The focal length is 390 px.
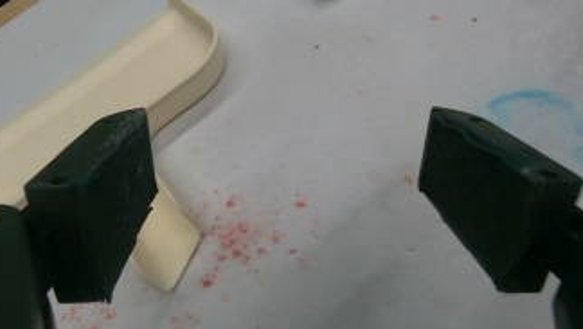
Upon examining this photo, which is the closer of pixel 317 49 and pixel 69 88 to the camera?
pixel 317 49

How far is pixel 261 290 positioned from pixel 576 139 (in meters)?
0.136

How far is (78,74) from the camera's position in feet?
0.854

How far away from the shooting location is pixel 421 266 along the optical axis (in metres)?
0.146

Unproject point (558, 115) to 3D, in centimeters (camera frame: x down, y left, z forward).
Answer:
(-2.0, -10.9, 16.5)

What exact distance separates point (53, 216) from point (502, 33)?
20.6 cm

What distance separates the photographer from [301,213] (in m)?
0.168

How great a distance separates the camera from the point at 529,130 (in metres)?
0.164

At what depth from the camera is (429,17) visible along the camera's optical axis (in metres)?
0.212

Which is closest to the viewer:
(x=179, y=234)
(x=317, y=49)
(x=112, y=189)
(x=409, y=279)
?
(x=112, y=189)

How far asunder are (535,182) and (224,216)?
127 mm

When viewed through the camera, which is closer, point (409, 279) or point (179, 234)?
point (409, 279)

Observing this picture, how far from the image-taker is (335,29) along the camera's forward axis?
225 millimetres

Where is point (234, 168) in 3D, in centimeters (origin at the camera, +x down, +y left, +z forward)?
(0.2, 2.8, 18.9)

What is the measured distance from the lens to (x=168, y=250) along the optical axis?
0.567 ft

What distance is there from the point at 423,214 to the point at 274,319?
0.070 metres

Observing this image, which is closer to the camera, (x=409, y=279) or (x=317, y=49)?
(x=409, y=279)

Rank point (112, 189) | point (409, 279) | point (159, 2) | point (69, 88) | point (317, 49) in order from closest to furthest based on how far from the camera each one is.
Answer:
point (112, 189) → point (409, 279) → point (317, 49) → point (69, 88) → point (159, 2)

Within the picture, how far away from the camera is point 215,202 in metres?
0.181

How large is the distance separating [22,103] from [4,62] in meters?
0.070

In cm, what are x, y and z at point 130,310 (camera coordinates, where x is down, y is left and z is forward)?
(6.2, 6.8, 16.1)

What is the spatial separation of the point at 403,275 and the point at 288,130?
86 mm

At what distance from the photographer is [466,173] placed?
9.6cm
